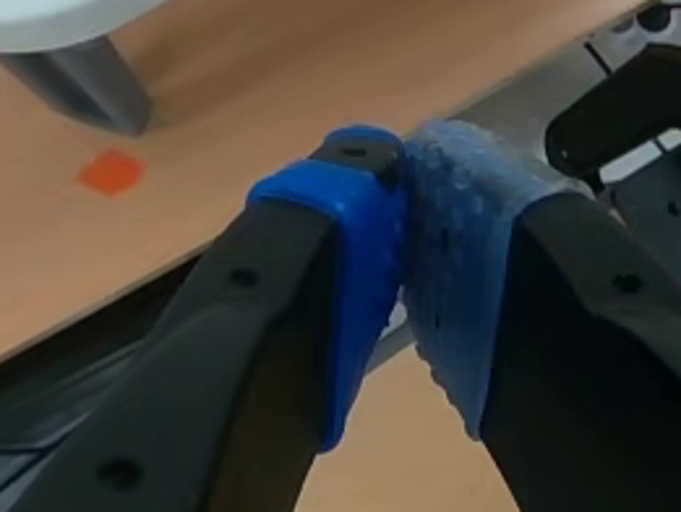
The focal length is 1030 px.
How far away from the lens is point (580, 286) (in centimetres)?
9.3

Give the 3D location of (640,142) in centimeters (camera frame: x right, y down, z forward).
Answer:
(14.3, -5.4, 49.0)

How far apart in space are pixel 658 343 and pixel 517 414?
28mm

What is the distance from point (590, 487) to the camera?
0.09 metres

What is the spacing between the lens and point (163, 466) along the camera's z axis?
0.07 m

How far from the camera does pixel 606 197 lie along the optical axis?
0.44 metres

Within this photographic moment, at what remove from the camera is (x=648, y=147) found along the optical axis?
0.50m

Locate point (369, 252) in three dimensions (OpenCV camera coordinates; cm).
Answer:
(0.3, -0.1, 11.8)

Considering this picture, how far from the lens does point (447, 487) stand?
0.45m

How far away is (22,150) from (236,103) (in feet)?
0.32

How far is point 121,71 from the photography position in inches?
14.95

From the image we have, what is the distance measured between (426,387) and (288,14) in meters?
0.18

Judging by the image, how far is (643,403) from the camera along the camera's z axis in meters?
0.08

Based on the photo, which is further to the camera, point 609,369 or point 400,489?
point 400,489

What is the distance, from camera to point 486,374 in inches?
4.51

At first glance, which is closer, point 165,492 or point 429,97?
point 165,492

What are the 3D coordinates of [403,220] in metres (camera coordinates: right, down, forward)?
(0.008, -0.005, 0.129)

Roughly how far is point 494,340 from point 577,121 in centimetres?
45.0

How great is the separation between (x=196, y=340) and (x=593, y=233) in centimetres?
4.1

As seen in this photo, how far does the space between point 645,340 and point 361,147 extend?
5.1cm
